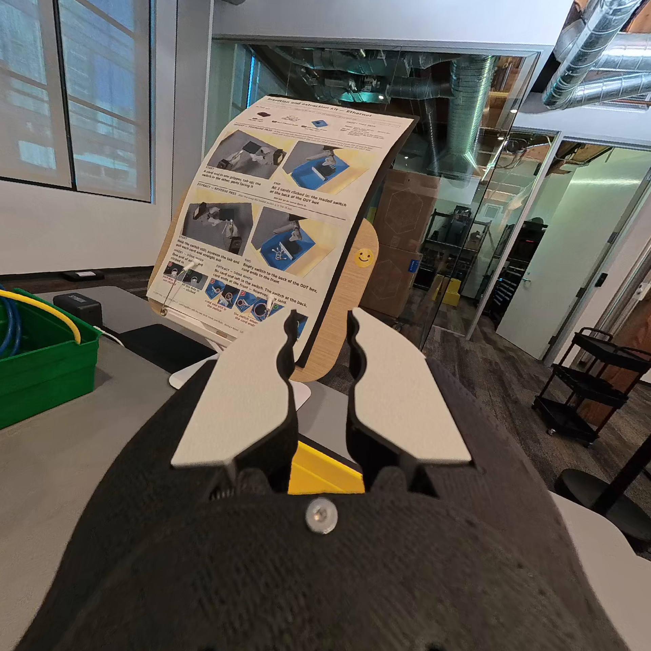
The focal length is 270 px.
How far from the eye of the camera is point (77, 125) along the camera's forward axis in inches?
90.96

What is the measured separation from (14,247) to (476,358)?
436.9cm

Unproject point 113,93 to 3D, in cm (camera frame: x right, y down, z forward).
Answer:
(-190.6, -208.9, 245.5)

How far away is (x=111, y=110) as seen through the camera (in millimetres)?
2486

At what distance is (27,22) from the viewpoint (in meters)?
1.910

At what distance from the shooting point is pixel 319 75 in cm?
360.5

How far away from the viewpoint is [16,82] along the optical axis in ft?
6.402

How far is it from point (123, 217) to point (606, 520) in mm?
3740

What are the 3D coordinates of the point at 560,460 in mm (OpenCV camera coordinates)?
(1472, 845, 1708)

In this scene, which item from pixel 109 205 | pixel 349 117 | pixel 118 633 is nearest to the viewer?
pixel 118 633

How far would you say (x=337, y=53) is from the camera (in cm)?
294.2

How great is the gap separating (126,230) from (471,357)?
397.0 cm

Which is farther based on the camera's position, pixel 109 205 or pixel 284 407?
pixel 109 205

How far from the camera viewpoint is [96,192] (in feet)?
8.438

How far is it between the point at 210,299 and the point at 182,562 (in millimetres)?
399

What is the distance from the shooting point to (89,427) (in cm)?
36.6

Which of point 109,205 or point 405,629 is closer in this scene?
point 405,629

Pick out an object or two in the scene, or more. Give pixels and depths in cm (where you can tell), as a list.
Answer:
- black box (79,304): 53.2 cm
- bin (45,380): 35.2 cm
- stand (351,298): 35.4 cm
- black cart (595,380)
- grey table (70,475): 30.6 cm
